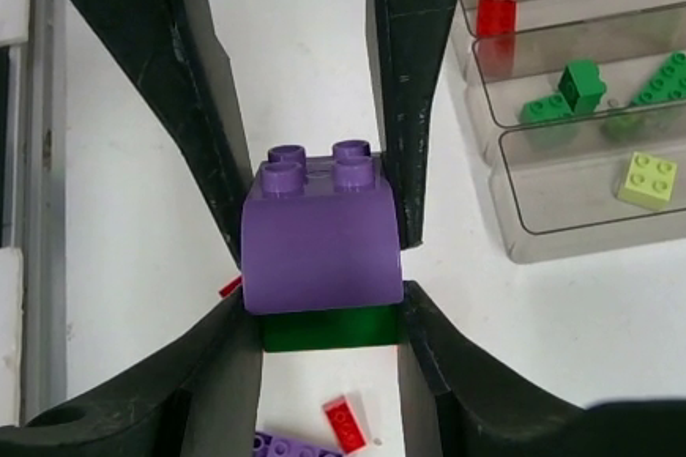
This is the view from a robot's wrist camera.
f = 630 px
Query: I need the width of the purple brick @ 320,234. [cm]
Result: around 3.2 centimeters
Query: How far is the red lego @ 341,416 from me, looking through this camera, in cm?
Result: around 39.9 centimeters
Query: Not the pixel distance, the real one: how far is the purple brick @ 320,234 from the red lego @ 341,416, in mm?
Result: around 299 millimeters
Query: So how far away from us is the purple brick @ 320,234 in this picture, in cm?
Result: around 12.8 centimeters
